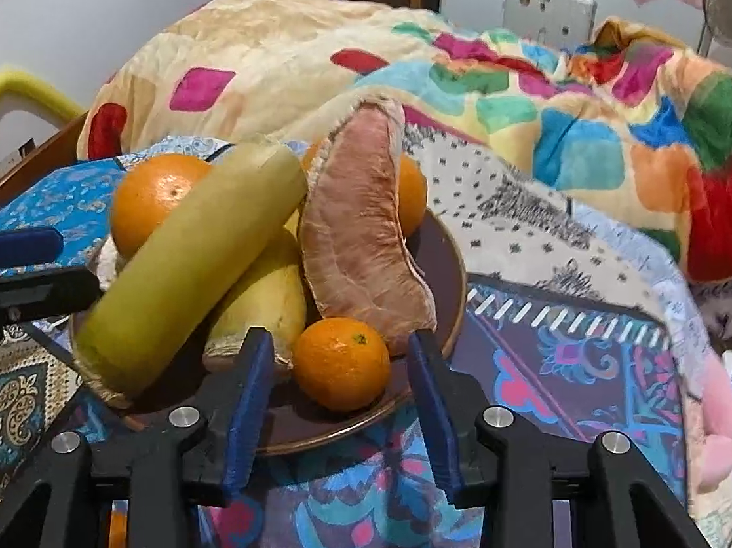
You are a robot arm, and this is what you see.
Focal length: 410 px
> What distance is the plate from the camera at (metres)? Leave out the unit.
0.178
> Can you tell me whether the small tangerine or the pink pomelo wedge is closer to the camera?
small tangerine
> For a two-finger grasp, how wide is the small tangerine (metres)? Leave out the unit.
0.033
